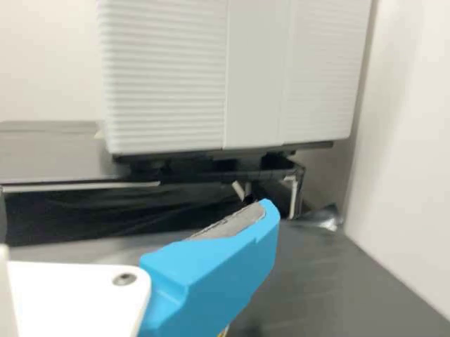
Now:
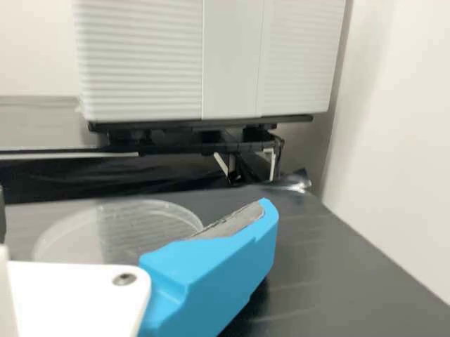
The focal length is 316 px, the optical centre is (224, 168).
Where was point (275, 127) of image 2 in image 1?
[294, 153]
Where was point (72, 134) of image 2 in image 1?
[93, 163]
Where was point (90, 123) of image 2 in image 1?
[113, 155]
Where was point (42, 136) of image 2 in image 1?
[64, 166]
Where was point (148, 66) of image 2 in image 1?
[172, 98]
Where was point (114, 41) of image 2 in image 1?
[139, 76]
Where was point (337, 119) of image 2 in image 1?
[360, 145]
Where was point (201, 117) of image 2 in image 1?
[223, 147]
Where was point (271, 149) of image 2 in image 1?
[292, 178]
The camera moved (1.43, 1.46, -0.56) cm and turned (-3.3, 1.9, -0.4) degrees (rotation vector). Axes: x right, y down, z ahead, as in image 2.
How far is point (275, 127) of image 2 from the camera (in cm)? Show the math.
Match in image 1: (294, 153)
Lens distortion: small
Without the rotation = (294, 153) rotated by (3.3, -1.9, 0.4) degrees = (284, 135)
Disparity in x = 284 - 275 = 9 px, too small to triangulate
Estimated depth ≈ 53.5 cm
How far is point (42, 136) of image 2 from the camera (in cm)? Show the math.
Match in image 1: (64, 166)
Lens distortion: small
Without the rotation = (64, 166) rotated by (3.3, -1.9, 0.4) degrees = (50, 146)
Disparity in y = 146 - 136 = 10 px
Pixels from centre = 146 - 168 = -22 px
Depth = (focal length × move down - pixels from centre × move ahead) / disparity = (316 × 1.46 - (-22) × (-0.56)) / 10 = (461.36 - 12.32) / 10 = 449.04 / 10 = 44.9 cm
